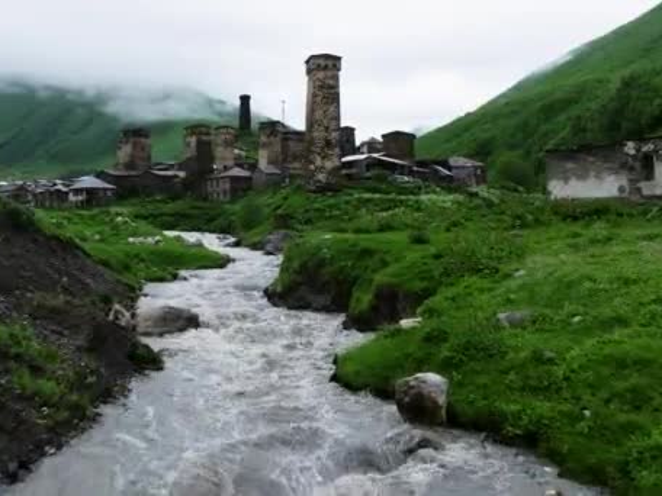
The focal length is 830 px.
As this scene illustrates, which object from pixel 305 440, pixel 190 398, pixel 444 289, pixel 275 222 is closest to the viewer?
pixel 305 440

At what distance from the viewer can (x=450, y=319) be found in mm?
23301

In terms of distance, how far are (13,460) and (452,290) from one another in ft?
49.2

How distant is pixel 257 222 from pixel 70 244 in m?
41.3

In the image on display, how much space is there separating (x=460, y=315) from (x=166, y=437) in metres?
9.27

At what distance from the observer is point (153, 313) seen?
30.2 metres

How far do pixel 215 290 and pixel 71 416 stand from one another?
2279cm

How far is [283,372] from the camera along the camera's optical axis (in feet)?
80.1

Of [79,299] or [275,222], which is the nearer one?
[79,299]

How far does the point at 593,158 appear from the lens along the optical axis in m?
44.4

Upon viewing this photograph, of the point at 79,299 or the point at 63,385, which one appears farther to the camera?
the point at 79,299

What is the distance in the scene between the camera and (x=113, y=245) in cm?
5615

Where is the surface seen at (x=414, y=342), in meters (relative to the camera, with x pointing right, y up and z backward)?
(2.25, -2.57, -22.53)

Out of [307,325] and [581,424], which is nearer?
[581,424]

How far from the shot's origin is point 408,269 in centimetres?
3132

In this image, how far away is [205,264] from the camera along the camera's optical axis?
53.1 m

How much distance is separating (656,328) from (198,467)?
11028 millimetres

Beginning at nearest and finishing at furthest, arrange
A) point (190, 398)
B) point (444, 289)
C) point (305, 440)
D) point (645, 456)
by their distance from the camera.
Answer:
1. point (645, 456)
2. point (305, 440)
3. point (190, 398)
4. point (444, 289)

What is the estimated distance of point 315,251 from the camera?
38.5m

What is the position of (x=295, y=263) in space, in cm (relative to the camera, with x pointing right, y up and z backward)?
(-166, -71, -3865)

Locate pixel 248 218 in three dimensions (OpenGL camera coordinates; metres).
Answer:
(-7.85, 2.84, -79.02)

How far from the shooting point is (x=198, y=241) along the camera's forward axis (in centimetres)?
6575

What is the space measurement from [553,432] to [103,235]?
168ft
